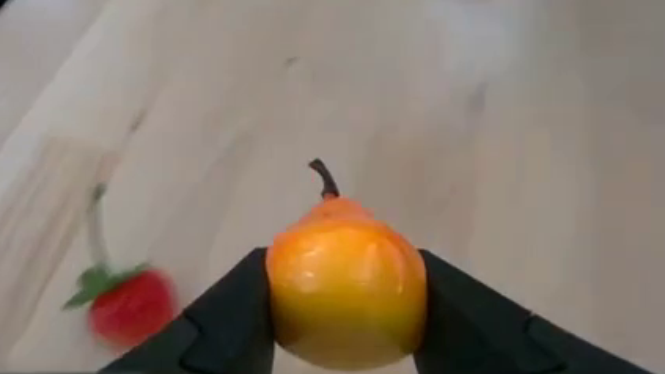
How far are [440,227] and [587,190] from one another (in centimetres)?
6.8

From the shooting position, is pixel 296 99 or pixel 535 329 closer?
pixel 535 329

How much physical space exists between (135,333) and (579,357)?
0.130m

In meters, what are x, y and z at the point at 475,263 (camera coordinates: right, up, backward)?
(0.053, -0.029, -0.196)

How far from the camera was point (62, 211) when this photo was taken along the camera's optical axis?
0.183 metres

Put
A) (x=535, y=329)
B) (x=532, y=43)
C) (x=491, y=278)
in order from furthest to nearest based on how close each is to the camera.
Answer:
(x=532, y=43)
(x=491, y=278)
(x=535, y=329)

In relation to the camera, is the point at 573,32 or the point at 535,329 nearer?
the point at 535,329

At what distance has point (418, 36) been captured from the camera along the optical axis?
0.256 m

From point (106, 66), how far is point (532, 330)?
210 mm

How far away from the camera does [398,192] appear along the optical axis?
208mm

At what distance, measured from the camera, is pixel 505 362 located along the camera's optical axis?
0.216 ft

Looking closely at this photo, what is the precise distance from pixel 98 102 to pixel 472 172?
16.1cm

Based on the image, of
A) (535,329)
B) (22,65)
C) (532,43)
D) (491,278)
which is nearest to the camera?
(535,329)

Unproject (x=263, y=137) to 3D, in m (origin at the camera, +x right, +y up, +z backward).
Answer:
(-0.029, 0.021, -0.213)

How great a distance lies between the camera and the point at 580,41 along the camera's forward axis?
0.885ft

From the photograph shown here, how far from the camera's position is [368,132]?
22.1 centimetres

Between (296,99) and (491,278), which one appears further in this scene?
(296,99)

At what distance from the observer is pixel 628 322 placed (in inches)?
7.58

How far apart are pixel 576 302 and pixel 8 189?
216mm

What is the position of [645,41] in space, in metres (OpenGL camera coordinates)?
(0.162, 0.076, -0.276)

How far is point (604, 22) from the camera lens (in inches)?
11.01

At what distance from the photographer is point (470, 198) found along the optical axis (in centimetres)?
21.1

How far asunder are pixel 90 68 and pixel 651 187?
0.817ft
